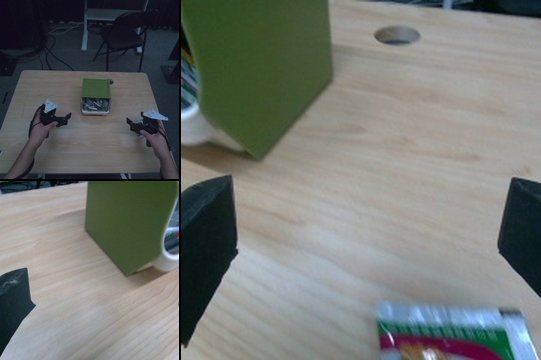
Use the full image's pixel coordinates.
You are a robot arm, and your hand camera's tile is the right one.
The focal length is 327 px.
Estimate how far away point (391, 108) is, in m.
0.270
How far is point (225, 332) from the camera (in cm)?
15.8
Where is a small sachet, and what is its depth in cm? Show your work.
Location: (453, 336)
Edge pixels: (378, 331), (528, 331)
Apparent span = 528 - 378 = 150 px
Real span ≈ 6.9 cm
Distance from the camera = focal length · real span / apparent span = 327 · 6.9 / 150 = 15.0 cm
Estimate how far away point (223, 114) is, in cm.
18.6
